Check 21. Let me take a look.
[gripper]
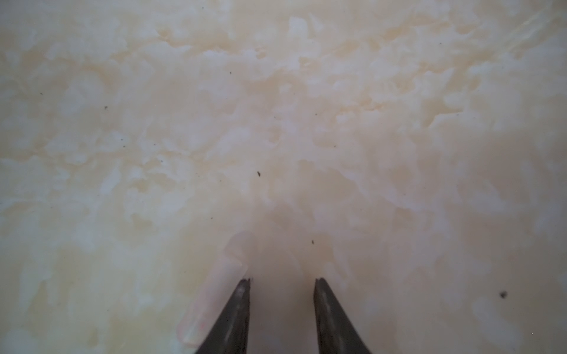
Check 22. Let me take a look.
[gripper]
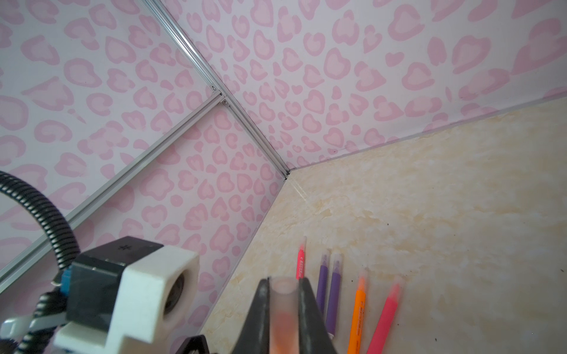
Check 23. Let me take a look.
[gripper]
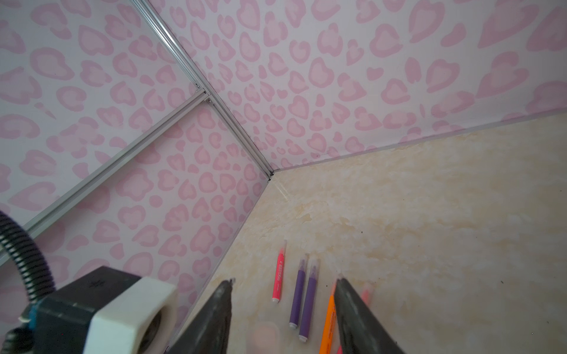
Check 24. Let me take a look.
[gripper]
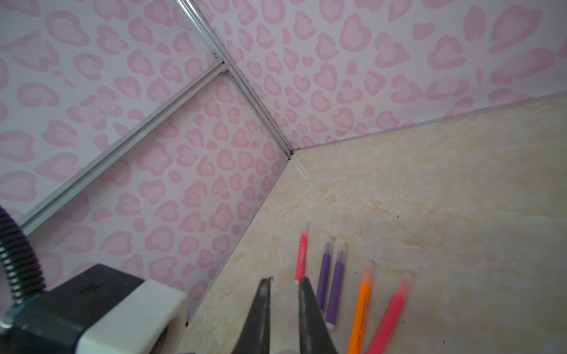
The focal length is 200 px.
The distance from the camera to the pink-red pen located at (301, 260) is 42.1 centimetres.
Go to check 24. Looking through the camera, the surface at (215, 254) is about 66.5 centimetres away.
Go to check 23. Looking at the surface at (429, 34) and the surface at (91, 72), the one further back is the surface at (91, 72).
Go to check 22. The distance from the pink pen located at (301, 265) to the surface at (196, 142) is 50.7 centimetres.
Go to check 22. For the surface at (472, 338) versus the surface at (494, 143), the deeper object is the surface at (494, 143).
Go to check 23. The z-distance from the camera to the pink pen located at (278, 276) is 44.9 centimetres.
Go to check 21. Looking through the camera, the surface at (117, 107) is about 11.7 centimetres away.
